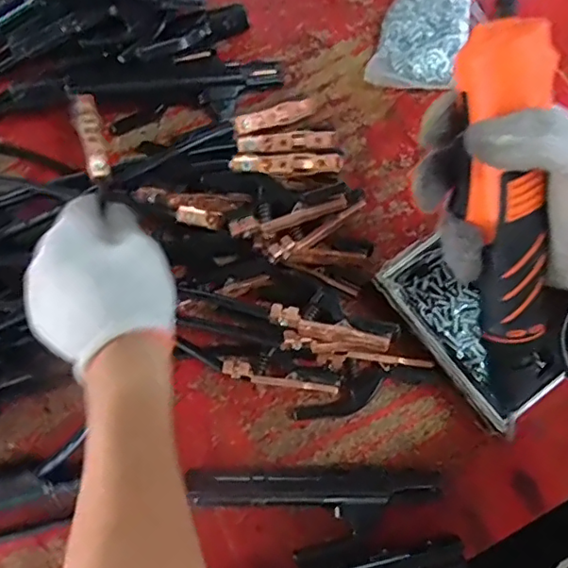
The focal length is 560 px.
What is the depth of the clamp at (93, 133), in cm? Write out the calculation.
Edges: (78, 94), (104, 179)
True span: about 7.3 cm
Span in pixels = sqrt((104 - 78)^2 + (179 - 94)^2) = 89 px
Distance from the camera = focal length * true span / span in pixels = 560 * 7.3 / 89 = 45.9 cm
